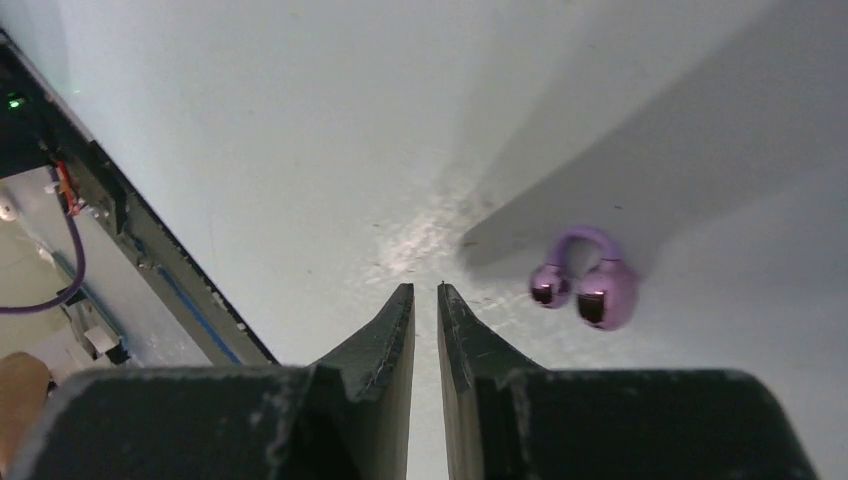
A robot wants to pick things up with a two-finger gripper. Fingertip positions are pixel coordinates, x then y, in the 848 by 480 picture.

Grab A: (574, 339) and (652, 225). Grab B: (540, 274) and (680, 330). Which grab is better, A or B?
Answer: B

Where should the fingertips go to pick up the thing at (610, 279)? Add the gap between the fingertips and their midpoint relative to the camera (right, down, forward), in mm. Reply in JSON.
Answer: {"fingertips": [[548, 273], [677, 311]], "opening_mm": 34, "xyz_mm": [49, 13, 117]}

